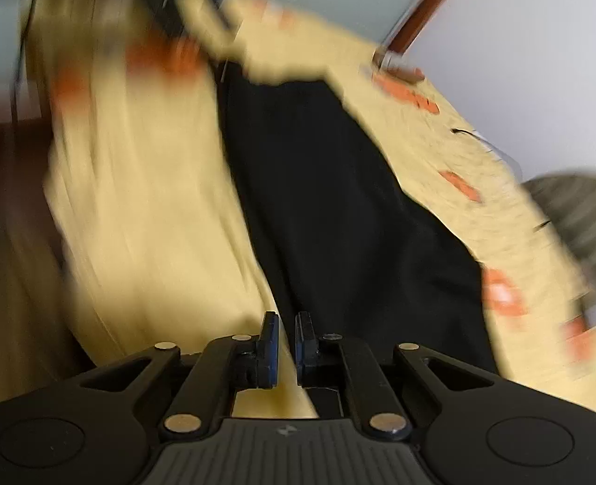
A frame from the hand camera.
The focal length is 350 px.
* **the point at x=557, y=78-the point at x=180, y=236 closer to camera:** The point at x=180, y=236
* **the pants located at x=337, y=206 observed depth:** 10.6 in
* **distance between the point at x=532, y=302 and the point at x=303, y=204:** 14.1 in
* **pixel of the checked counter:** Not in frame
